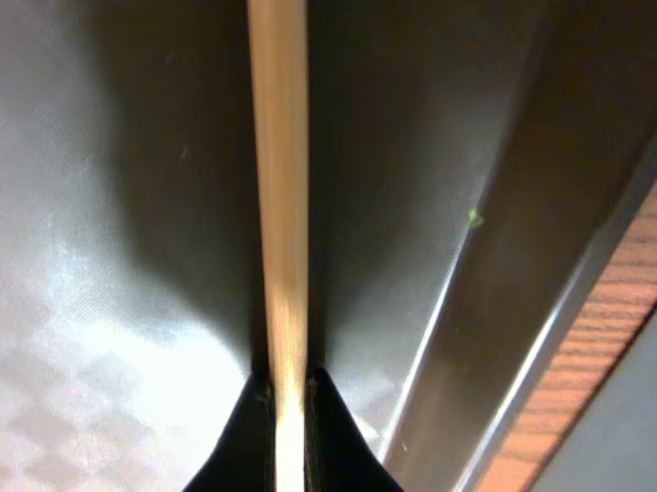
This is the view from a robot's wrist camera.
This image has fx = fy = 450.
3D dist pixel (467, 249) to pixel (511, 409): 1.8 in
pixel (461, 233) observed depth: 3.3 in
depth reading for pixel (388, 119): 2.8 in
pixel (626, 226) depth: 3.4 in
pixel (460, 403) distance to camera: 4.1 in
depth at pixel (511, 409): 4.2 in
